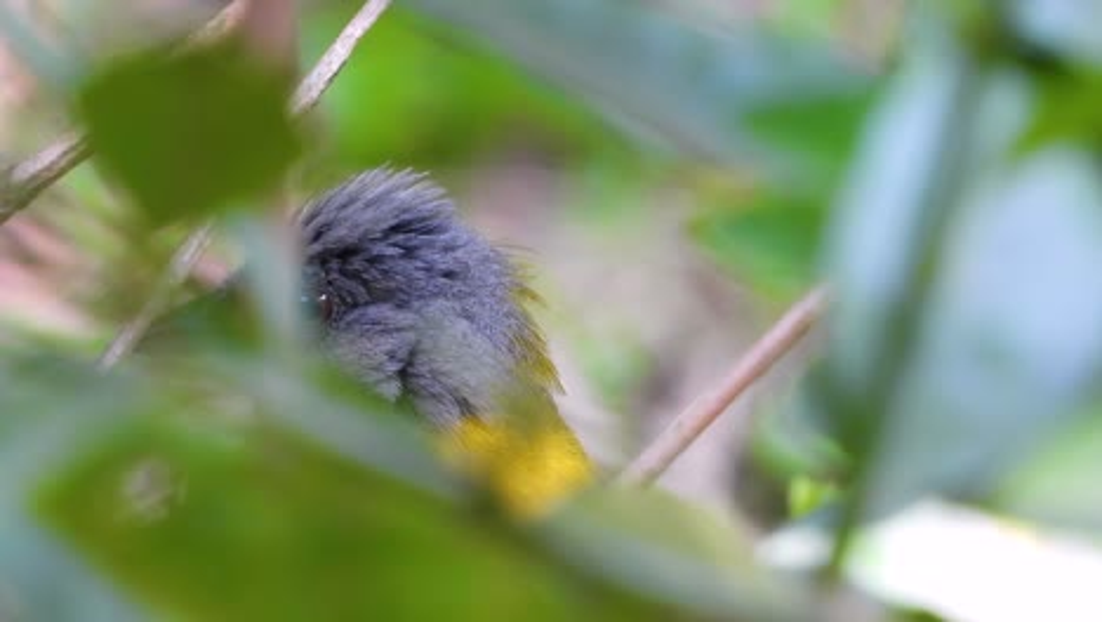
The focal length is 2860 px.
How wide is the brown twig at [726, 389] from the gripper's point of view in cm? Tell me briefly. 0.4 cm, roughly.
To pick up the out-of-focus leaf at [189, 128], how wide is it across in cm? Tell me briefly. Around 2.2 cm across.
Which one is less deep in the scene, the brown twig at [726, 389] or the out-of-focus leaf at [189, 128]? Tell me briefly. Looks like the out-of-focus leaf.
